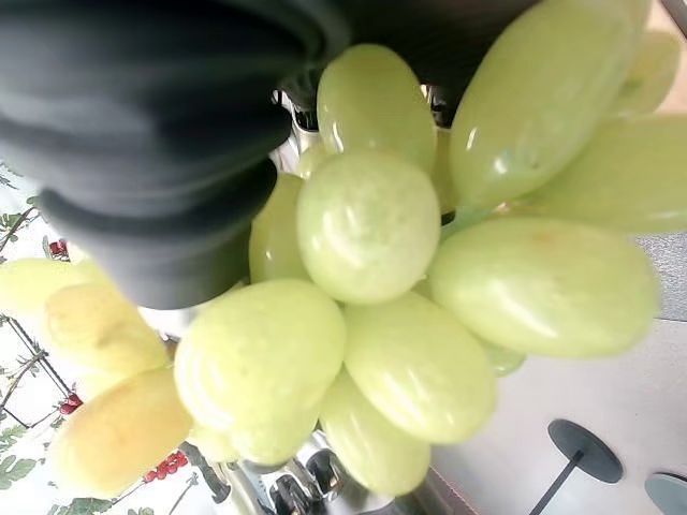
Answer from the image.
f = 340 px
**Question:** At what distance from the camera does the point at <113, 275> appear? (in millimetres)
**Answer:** approximately 68 mm

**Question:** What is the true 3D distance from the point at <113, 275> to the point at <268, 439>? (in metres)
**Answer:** approximately 0.047 m

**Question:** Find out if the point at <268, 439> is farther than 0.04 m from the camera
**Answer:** yes

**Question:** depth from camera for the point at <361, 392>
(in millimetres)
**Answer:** approximately 79 mm

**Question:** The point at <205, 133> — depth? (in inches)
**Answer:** approximately 1.8 in

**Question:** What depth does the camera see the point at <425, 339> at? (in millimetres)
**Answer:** approximately 77 mm

